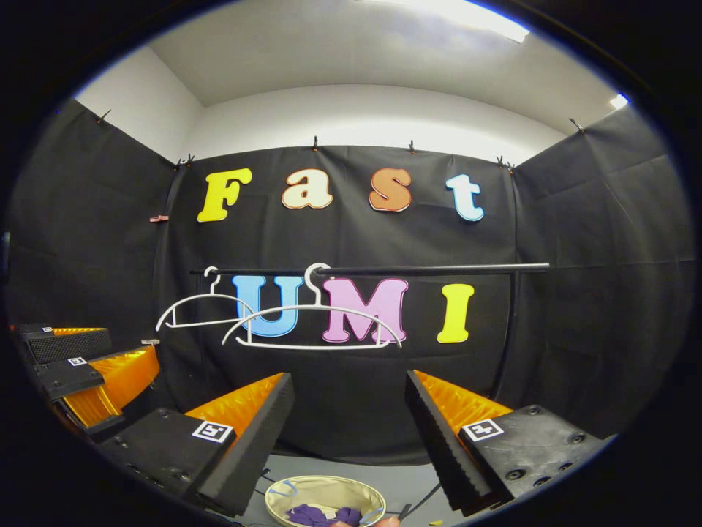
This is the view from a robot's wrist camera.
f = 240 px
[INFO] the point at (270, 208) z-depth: 101.0 centimeters.
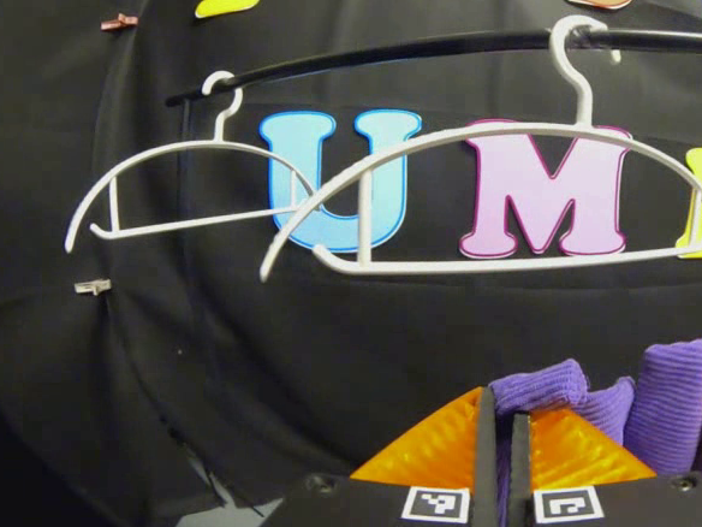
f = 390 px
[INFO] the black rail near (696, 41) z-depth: 13.1 centimeters.
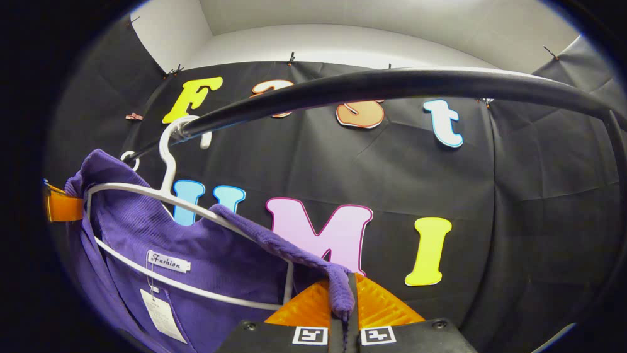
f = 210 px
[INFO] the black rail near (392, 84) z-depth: 7.5 centimeters.
